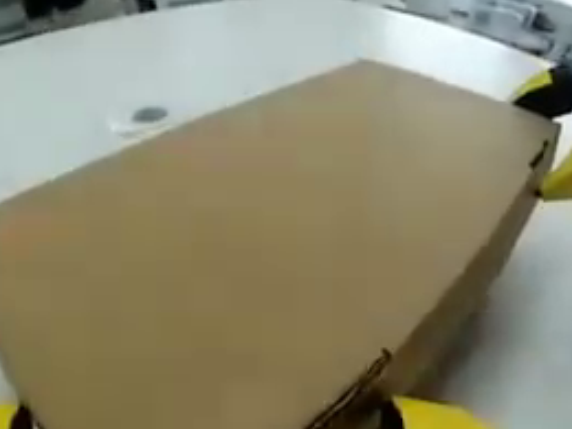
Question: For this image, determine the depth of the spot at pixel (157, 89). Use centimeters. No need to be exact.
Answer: I'd estimate 53 centimeters.

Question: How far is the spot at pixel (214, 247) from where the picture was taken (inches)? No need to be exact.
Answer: About 6 inches.

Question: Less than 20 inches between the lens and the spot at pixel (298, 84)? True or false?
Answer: True

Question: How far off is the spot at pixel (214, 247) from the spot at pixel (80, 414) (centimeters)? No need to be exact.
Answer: I get 7 centimeters.

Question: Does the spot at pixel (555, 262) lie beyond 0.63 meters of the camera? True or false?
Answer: False

